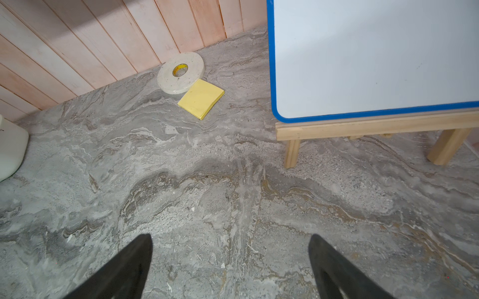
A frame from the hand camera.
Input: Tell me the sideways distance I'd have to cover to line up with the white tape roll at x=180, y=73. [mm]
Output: Left by 130 millimetres.
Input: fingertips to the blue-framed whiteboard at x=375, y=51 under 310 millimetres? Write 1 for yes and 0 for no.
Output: 1
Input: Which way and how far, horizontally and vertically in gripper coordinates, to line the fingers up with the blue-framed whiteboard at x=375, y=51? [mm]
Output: Right by 127 millimetres, up by 92 millimetres.
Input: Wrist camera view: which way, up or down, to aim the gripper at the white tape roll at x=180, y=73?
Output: Up.
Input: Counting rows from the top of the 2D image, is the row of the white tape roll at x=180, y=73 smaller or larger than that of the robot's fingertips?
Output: Smaller.
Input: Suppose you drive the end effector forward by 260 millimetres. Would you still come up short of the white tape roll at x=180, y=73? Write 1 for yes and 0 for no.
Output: 1
